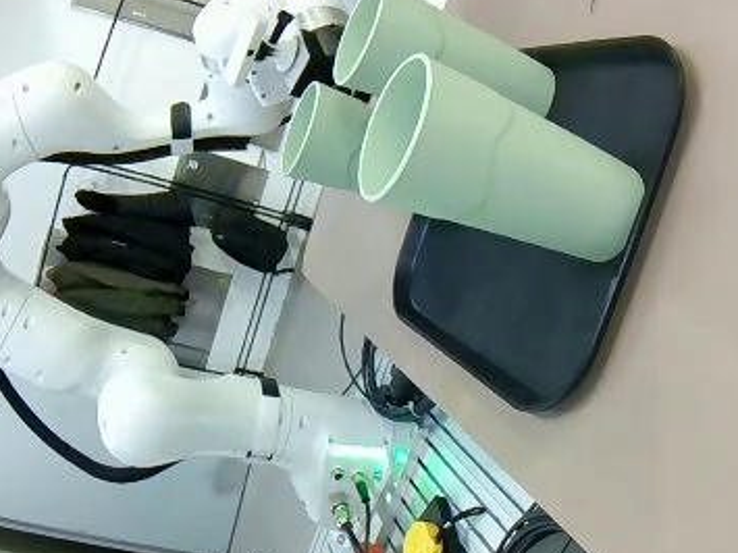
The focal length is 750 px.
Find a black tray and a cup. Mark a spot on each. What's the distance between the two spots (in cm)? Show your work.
Black tray: at (516, 312), depth ~ 54.9 cm
Cup: at (458, 152), depth ~ 37.5 cm
Offset across the image ~ 8.6 cm
Depth offset = 54.9 - 37.5 = 17.4 cm
Total distance = sqrt(offset across the image**2 + depth offset**2) = sqrt(8.6**2 + 17.4**2) = 19.4 cm
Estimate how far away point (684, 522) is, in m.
0.362
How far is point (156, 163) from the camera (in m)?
4.006
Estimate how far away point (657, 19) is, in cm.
45.1
